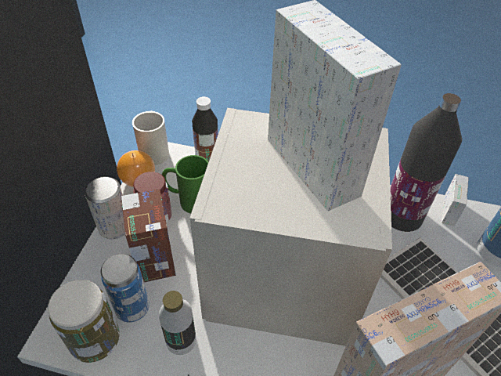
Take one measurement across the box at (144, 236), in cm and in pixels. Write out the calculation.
Actual span ≈ 6.8 cm
Opposite edges: (127, 240), (167, 232)
Span in pixels = √((167 − 127)² + (240 − 232)²) = 41 px
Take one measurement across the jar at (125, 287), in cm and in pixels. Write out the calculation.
Actual span ≈ 5.7 cm
Opposite edges: (107, 293), (142, 282)
Span in pixels = √((142 − 107)² + (293 − 282)²) = 37 px
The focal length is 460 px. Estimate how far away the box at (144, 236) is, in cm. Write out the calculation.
Distance from the camera = focal length × actual span / span in pixels = 460 × 6.8 / 41 = 76.3 cm
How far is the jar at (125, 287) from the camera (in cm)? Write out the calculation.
Distance from the camera = focal length × actual span / span in pixels = 460 × 5.7 / 37 = 70.9 cm
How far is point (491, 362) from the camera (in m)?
0.769
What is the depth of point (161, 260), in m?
0.838
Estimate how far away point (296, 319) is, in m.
0.761
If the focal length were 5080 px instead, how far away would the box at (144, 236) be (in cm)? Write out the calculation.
Distance from the camera = focal length × actual span / span in pixels = 5080 × 6.8 / 41 = 842.5 cm
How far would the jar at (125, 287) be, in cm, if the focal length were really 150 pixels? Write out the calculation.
Distance from the camera = focal length × actual span / span in pixels = 150 × 5.7 / 37 = 23.1 cm
